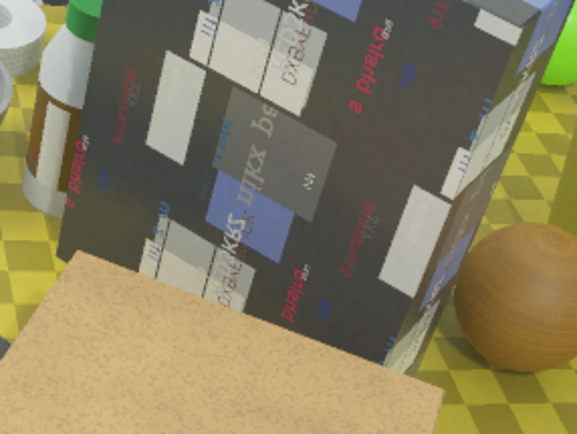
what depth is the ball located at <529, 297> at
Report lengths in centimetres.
59.7 cm
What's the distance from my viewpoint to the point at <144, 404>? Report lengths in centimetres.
46.2 cm
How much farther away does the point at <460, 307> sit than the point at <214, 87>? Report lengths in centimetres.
8.5 cm
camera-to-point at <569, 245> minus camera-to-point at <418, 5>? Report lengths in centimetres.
13.5 cm
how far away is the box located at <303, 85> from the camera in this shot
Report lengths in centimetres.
51.3 cm
